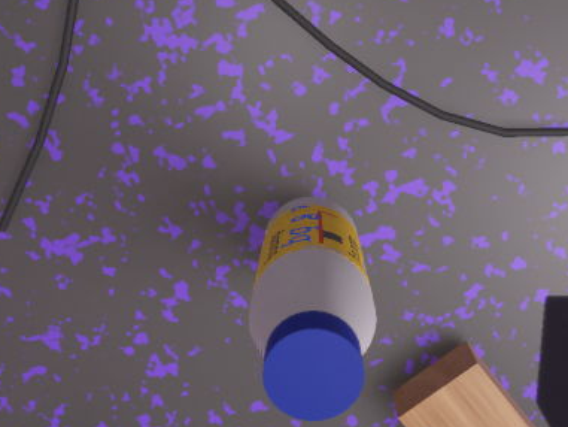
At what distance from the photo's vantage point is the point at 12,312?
0.337 m

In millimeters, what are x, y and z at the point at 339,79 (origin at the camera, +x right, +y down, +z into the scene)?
(25, -59, 301)

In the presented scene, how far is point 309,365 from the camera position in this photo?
200mm

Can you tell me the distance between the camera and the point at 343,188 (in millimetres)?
315

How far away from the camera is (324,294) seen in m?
0.218

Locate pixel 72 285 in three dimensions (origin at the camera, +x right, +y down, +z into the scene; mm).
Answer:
(-100, 34, 332)

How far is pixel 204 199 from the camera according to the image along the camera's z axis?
318 mm

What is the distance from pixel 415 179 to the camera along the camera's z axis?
12.30 inches

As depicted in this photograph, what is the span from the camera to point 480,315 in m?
0.329

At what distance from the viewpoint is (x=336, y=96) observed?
0.995 ft
